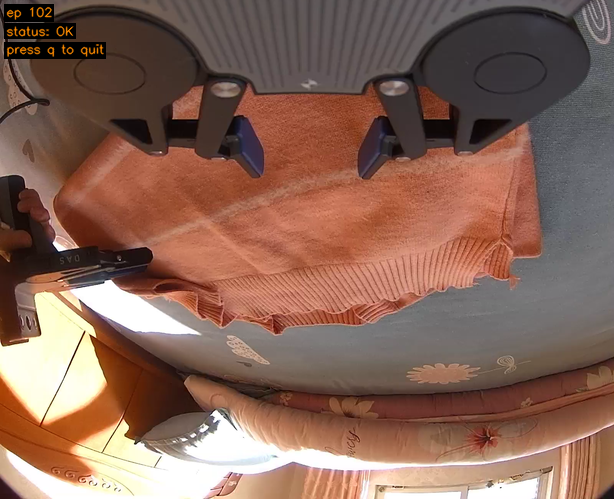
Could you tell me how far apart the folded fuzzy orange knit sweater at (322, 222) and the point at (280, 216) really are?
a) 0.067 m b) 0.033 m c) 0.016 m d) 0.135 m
b) 0.033 m

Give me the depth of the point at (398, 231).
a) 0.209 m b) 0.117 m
a) 0.209 m

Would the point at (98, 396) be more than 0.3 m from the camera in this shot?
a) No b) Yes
b) Yes

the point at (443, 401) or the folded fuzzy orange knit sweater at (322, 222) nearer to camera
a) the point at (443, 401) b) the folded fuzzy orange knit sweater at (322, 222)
b) the folded fuzzy orange knit sweater at (322, 222)

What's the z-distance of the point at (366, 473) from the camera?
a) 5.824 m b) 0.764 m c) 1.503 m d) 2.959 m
c) 1.503 m

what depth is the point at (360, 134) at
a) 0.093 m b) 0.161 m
b) 0.161 m

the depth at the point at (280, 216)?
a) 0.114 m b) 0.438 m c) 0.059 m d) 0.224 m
d) 0.224 m

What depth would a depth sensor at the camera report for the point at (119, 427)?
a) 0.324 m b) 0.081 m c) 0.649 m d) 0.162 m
c) 0.649 m

